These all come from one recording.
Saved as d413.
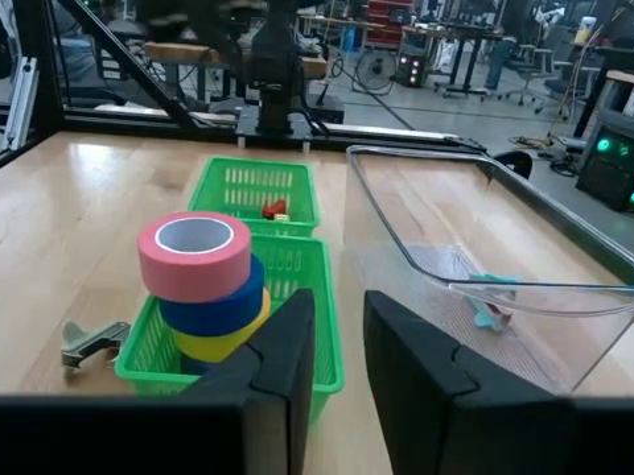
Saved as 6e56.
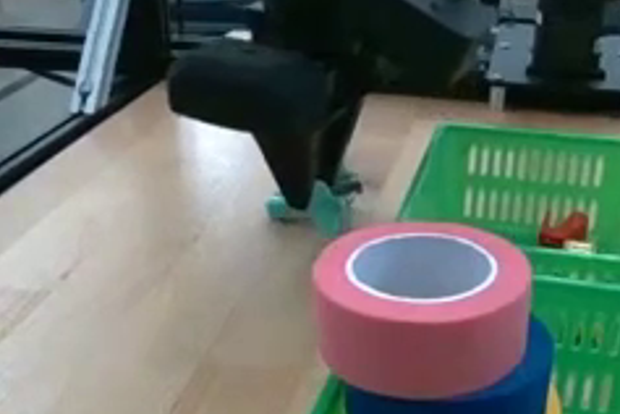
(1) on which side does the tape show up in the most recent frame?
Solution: Right
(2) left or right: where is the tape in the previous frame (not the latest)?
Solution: Left
